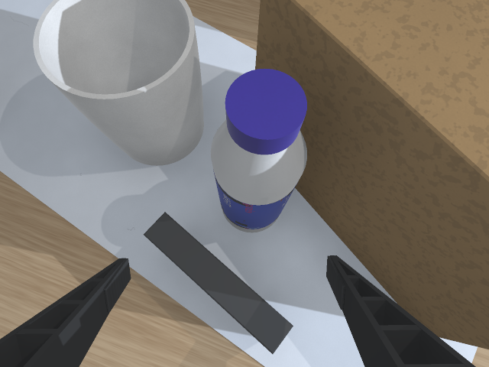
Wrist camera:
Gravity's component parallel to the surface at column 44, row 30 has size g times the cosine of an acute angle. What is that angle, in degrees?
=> 2 degrees.
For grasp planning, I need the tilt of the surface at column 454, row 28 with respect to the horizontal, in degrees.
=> 0 degrees.
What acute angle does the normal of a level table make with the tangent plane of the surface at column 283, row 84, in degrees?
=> 90 degrees.
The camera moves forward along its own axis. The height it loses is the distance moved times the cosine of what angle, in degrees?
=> 19 degrees.
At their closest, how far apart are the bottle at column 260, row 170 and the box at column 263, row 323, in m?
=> 0.027 m.
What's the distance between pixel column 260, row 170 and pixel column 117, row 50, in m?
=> 0.164 m.
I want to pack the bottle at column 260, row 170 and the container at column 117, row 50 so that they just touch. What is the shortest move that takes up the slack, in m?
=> 0.036 m.
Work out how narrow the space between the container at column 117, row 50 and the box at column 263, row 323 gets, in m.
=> 0.050 m.
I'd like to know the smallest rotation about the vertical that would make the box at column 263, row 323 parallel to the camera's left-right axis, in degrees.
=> 40 degrees.
